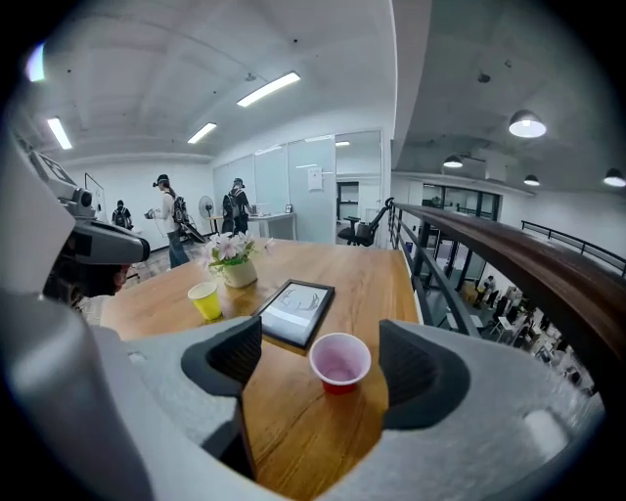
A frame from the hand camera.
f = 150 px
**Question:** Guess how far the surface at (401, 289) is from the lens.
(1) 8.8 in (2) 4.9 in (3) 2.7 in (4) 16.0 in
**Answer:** (4)

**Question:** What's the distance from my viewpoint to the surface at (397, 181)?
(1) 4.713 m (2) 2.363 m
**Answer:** (1)

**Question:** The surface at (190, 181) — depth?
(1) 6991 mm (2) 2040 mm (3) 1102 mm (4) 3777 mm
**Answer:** (4)

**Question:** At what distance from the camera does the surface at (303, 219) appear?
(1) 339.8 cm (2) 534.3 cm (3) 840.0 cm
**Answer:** (1)

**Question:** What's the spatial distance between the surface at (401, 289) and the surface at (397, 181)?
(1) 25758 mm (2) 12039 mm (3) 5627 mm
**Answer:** (3)

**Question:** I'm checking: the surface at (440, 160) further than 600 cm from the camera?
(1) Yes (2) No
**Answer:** (2)

